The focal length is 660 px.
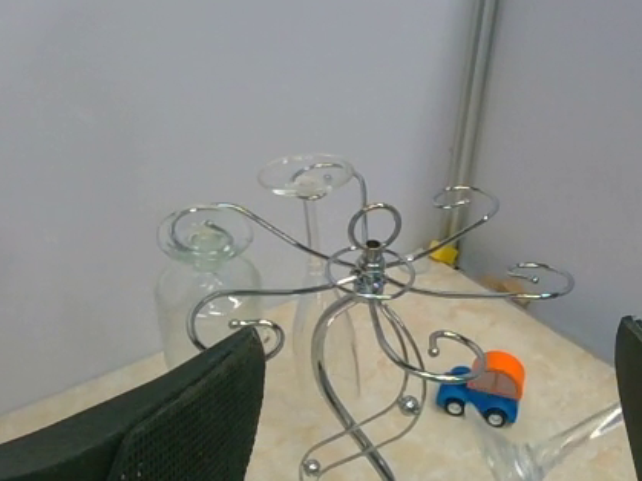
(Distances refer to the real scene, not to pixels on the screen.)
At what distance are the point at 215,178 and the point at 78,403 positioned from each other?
28.6 centimetres

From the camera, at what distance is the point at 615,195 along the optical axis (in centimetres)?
83.2

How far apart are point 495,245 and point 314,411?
438mm

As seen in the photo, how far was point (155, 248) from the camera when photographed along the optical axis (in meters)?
0.790

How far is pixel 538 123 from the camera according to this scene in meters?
0.903

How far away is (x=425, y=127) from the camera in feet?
3.191

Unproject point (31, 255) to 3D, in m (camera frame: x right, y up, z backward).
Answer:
(-0.277, -0.015, -0.709)

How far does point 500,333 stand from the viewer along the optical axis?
89.1 centimetres

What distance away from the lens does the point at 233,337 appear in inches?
5.34

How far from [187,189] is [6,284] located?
0.198 m

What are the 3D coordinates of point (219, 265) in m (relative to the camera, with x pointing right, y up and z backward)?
(-0.061, -0.016, -0.433)

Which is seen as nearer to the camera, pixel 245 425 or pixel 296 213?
pixel 245 425

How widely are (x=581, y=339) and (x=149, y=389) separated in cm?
93.0

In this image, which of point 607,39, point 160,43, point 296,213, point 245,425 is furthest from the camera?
point 296,213

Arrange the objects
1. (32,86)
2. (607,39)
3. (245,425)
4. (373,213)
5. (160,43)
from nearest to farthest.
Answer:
(245,425) < (32,86) < (160,43) < (607,39) < (373,213)

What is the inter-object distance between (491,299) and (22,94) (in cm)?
64.0

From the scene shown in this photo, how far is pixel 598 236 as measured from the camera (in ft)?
2.858

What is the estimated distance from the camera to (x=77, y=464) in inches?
3.10

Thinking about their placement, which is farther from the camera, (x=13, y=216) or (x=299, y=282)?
(x=299, y=282)

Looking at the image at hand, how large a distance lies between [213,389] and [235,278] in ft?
1.081

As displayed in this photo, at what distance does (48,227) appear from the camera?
706 mm

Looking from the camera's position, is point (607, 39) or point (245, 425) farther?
point (607, 39)

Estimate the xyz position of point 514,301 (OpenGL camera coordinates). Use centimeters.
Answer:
(30.0, -9.4, -99.7)
